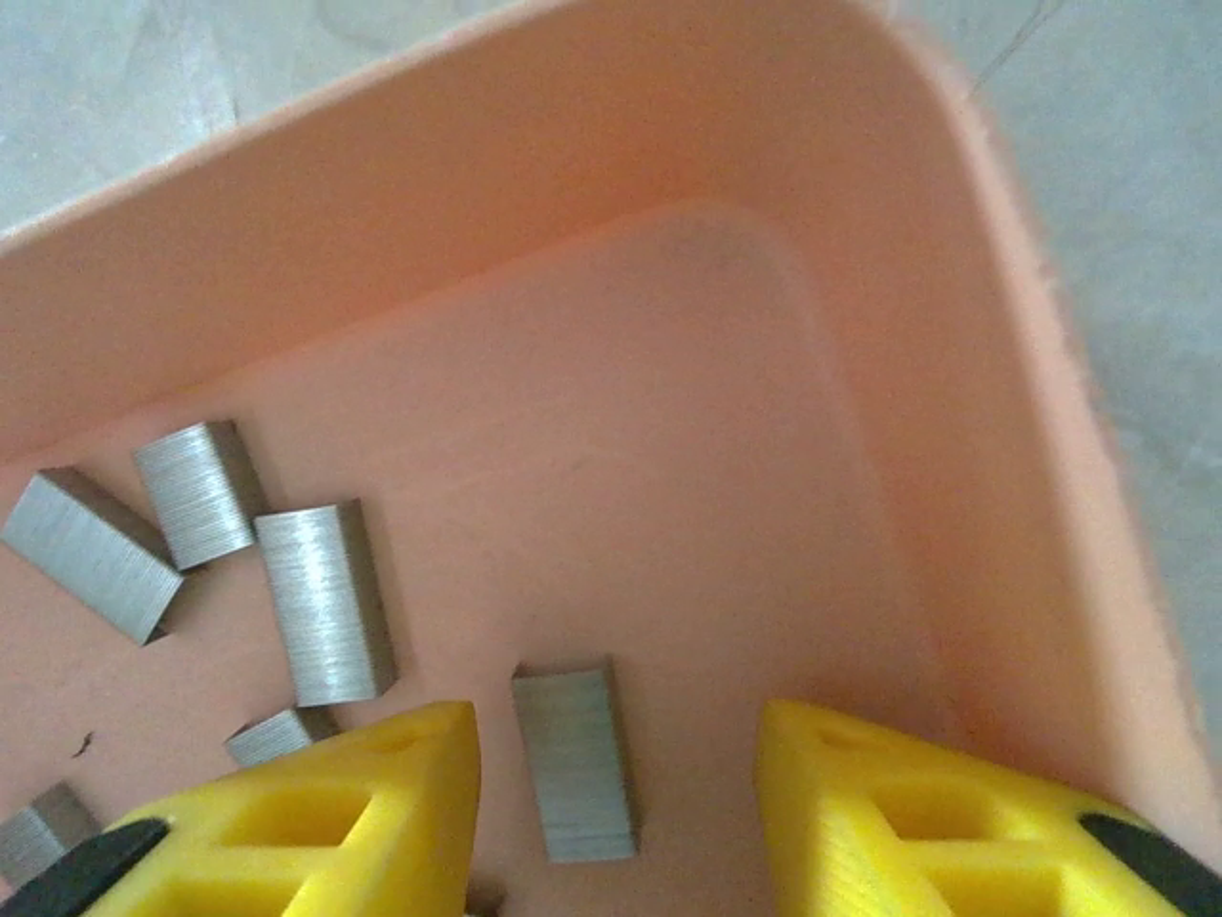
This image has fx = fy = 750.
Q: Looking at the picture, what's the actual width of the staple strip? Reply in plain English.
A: Best guess: 0.013 m.
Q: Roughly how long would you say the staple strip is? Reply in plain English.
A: Estimated 0.026 m.
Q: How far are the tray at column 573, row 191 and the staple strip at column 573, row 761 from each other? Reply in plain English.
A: Estimated: 0.071 m.
